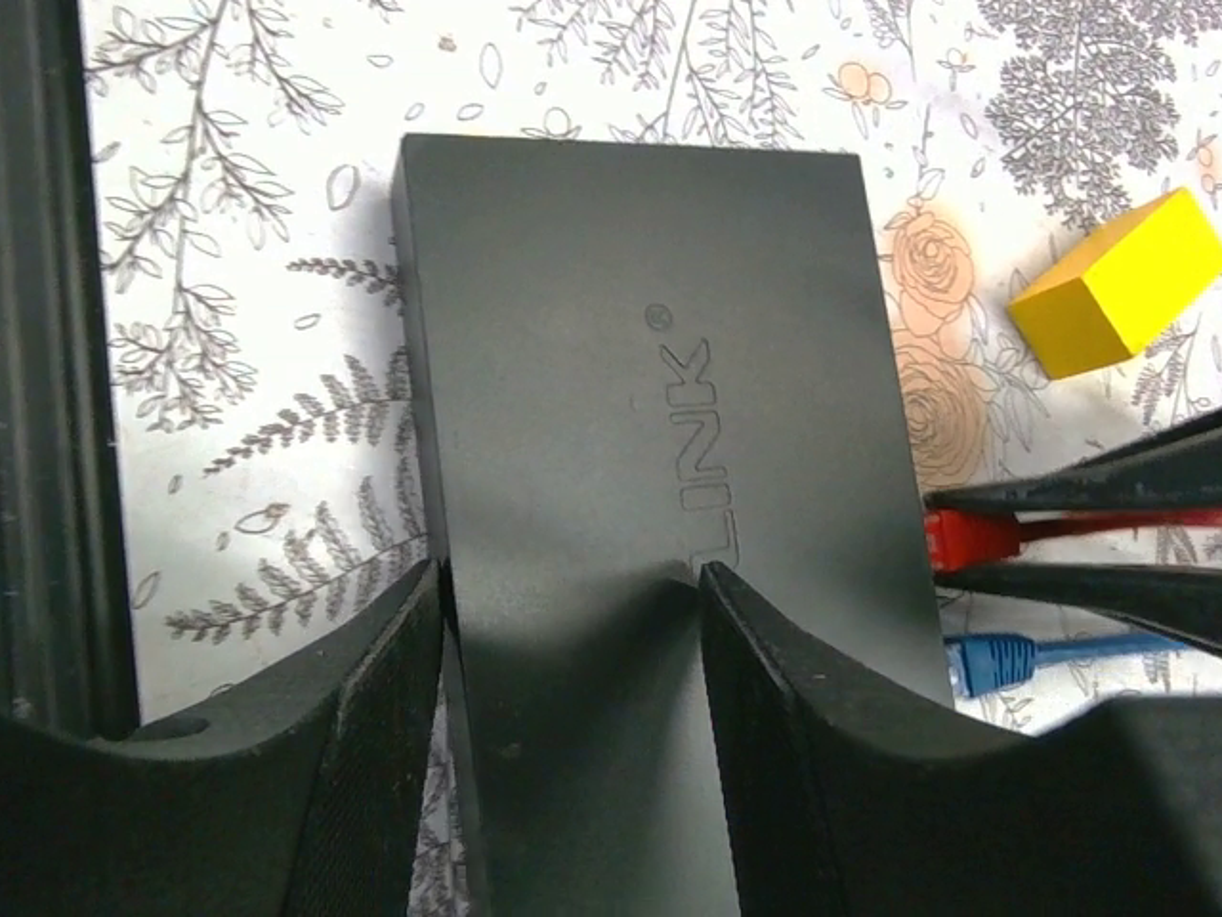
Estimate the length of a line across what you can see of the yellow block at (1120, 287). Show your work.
Real span ~ 5.5 cm
Endpoints: (1036, 356), (1205, 219)
Span in pixels = sqrt((1205 - 1036)**2 + (356 - 219)**2) = 218 px
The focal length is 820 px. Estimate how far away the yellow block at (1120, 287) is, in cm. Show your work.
Depth = focal length * real span / span in pixels = 820 * 5.5 / 218 = 20.7 cm
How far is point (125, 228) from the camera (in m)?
0.15
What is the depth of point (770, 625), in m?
0.11
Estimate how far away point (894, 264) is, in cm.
21.0
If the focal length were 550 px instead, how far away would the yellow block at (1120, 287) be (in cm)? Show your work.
Depth = focal length * real span / span in pixels = 550 * 5.5 / 218 = 13.9 cm
